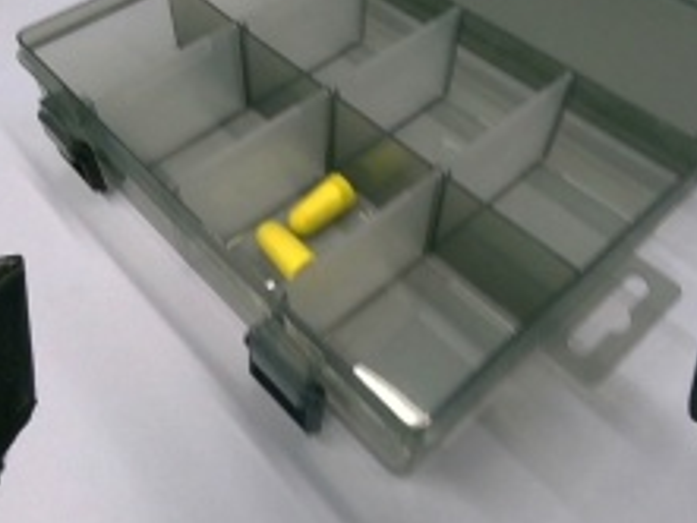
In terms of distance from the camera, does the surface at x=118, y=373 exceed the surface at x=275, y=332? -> yes
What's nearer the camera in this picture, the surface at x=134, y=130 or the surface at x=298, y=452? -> surface at x=298, y=452
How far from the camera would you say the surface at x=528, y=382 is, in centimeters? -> 21.0
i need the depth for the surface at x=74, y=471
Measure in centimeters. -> 18.9
